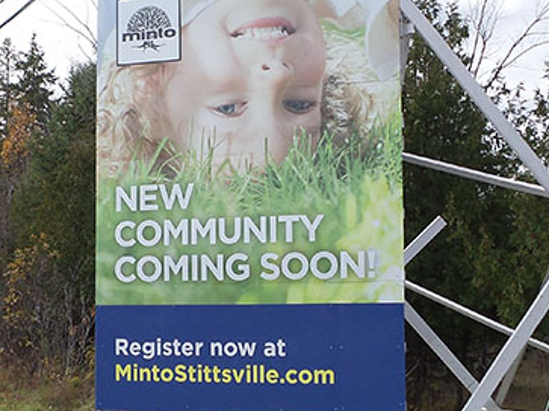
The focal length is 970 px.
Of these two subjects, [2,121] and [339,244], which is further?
[2,121]

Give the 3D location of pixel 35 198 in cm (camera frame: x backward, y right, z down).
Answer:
(-2066, -517, -16)

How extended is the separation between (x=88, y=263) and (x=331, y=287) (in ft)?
38.6

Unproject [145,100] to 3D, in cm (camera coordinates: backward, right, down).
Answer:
(-884, -118, -96)

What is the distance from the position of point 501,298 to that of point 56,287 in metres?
9.51

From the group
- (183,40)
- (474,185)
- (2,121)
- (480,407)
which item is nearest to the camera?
(480,407)

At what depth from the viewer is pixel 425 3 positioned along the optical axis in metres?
18.5

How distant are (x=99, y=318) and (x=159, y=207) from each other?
1.20m

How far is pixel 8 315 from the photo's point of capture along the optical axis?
803 inches

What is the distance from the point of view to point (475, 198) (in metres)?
14.4

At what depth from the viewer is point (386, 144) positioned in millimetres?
8111

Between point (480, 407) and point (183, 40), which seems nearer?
point (480, 407)

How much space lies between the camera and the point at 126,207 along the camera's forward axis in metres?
8.75

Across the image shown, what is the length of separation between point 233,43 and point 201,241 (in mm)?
1773

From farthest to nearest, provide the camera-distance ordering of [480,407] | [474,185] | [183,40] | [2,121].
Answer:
1. [2,121]
2. [474,185]
3. [183,40]
4. [480,407]

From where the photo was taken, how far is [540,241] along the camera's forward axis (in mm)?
13099

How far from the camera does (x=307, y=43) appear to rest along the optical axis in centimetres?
843

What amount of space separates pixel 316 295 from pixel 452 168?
6.59 ft

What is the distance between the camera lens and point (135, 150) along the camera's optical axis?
8811 mm

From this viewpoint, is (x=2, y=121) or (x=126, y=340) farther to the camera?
(x=2, y=121)

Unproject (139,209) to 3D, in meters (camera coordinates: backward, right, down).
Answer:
(-8.69, -1.21, 0.03)

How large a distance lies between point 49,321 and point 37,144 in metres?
7.24

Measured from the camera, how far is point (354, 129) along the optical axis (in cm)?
820
